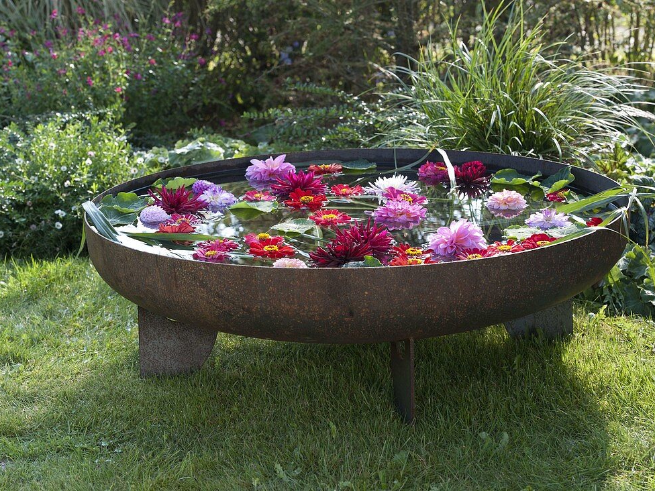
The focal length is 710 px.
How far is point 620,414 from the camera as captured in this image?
207 cm

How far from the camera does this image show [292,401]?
86.2 inches

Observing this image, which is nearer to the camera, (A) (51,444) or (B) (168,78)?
(A) (51,444)

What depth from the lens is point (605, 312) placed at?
2801mm

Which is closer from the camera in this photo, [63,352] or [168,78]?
[63,352]

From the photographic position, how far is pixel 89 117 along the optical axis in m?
3.92

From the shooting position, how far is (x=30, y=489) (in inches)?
73.5

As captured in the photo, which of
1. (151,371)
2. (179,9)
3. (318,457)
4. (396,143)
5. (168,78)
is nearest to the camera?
(318,457)

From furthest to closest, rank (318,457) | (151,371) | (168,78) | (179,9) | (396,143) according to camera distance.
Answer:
(179,9), (168,78), (396,143), (151,371), (318,457)

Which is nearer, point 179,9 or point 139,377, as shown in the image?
point 139,377

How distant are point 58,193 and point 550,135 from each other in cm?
236

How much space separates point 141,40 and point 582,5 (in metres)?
3.09

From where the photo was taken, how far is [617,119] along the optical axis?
351 cm

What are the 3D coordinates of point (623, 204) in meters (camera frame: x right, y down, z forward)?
(0.90, -0.13, 2.16)

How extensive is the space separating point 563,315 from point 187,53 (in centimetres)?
389

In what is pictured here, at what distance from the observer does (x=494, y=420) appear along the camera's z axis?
204 cm

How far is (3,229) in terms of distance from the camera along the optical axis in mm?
3506

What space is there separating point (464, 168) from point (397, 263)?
98 cm

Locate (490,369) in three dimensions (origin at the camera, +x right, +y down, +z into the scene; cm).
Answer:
(53, 40, 232)

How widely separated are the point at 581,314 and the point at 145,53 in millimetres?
3688

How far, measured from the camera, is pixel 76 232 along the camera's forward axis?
3.58 metres

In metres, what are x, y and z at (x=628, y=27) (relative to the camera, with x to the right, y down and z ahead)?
(2.26, -1.64, 5.32)

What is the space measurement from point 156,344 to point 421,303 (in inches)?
40.2
